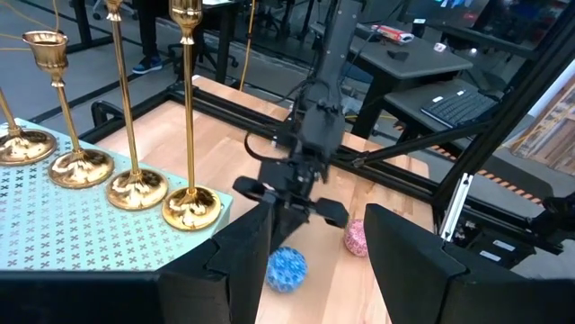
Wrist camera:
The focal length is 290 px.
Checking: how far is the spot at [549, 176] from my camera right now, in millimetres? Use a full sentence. Measured from the camera, the spot at [549, 176] is 2927 millimetres away.
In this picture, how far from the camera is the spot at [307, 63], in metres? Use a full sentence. The depth of the spot at [307, 63] is 3.423 metres.
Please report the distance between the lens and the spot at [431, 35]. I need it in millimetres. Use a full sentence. In camera coordinates, the spot at [431, 35] has a depth of 1432 millimetres.
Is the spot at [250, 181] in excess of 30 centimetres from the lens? yes
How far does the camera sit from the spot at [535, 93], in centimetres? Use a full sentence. The spot at [535, 93] is at a depth of 49.5 centimetres.
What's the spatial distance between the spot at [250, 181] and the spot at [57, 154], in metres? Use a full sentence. Between the spot at [250, 181] and the spot at [57, 154], the distance is 0.259 metres.
